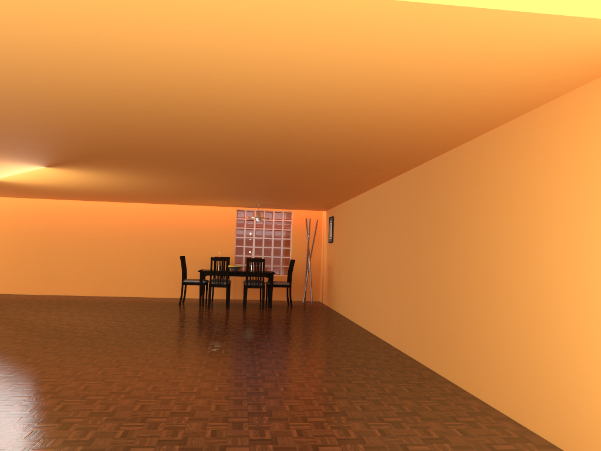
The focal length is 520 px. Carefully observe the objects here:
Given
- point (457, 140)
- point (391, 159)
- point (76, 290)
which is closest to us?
point (457, 140)

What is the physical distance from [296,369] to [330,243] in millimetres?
5241

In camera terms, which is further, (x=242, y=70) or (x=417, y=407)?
(x=417, y=407)

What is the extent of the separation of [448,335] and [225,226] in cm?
660

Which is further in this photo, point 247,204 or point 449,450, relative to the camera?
point 247,204

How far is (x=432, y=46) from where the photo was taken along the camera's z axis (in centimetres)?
204

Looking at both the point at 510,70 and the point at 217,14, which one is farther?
the point at 510,70

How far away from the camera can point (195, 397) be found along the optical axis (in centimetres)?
314

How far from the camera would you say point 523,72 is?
7.50ft

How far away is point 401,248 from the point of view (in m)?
5.08

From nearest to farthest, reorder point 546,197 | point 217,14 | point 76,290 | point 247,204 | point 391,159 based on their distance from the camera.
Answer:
point 217,14 < point 546,197 < point 391,159 < point 247,204 < point 76,290

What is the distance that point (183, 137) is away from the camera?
3831 millimetres

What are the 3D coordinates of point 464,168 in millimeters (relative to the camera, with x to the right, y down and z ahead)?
(1165, -402, 3696)

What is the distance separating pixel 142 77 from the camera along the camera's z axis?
2517 mm

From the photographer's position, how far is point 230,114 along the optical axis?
10.3ft

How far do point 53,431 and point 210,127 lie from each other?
200 centimetres

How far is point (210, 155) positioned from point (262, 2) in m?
2.87

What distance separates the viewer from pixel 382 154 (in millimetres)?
4191

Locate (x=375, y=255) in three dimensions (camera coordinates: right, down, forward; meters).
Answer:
(0.87, 0.34, 6.05)

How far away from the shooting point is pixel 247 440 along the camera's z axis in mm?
2455

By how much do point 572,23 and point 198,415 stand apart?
2.49 m

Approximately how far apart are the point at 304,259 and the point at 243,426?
741 centimetres

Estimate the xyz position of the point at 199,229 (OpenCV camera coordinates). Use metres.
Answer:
(-1.91, 0.08, 9.86)
